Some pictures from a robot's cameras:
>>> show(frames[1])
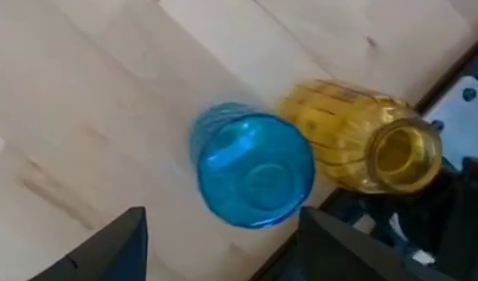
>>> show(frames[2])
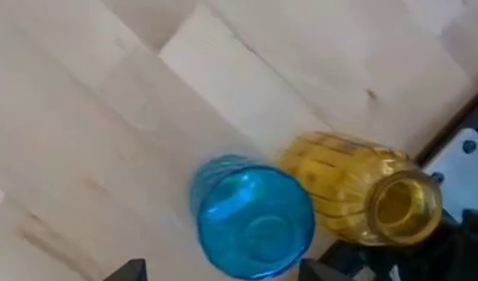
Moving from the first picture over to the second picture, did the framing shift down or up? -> up
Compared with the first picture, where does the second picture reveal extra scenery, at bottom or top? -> top
